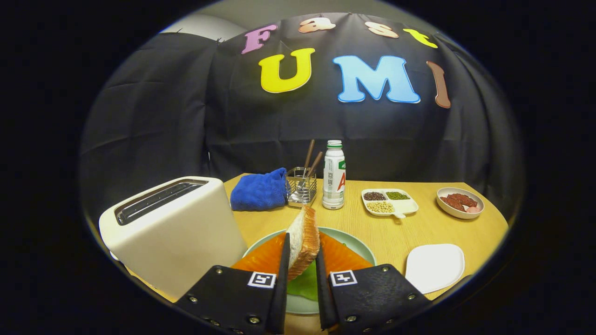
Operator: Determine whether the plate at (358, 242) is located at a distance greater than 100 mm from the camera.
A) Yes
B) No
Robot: A
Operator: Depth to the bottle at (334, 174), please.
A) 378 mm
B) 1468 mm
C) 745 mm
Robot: A
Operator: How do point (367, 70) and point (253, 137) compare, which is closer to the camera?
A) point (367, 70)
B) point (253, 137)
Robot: A
